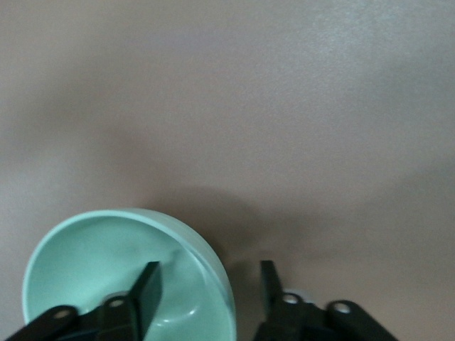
Q: How far past the fingertips, in the pointing direction, is the green bowl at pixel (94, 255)?
A: About 1 centimetre
Q: gripper axis vs the green bowl: inside 3 centimetres? Return a boolean.
A: False
